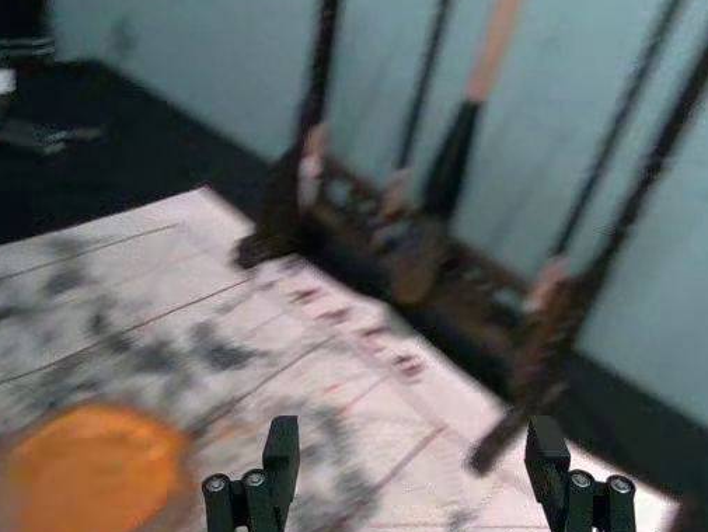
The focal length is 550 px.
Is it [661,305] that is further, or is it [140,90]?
[140,90]

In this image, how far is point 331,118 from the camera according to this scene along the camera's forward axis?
1.876ft

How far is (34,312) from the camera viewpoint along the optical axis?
1.279 ft

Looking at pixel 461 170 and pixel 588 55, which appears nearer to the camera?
pixel 461 170

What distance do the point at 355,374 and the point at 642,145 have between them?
0.854 feet

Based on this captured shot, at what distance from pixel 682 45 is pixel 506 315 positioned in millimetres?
240

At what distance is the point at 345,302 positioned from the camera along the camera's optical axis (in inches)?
17.77

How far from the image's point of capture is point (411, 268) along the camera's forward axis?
35.9 centimetres

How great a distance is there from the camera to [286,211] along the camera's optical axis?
46.5cm

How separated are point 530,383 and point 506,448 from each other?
5.5 centimetres

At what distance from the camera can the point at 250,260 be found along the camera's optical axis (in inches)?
18.43

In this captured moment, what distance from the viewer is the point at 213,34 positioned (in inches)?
25.77

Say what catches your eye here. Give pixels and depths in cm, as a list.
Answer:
- dish (90, 487): 28.1 cm

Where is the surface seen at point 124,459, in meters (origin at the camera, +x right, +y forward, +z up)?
(-0.120, 0.296, -0.101)

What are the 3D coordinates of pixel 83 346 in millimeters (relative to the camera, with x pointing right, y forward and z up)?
(-177, 373, -52)

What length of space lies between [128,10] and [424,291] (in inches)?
24.97

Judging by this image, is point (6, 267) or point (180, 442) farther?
point (6, 267)

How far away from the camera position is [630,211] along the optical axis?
27.1cm
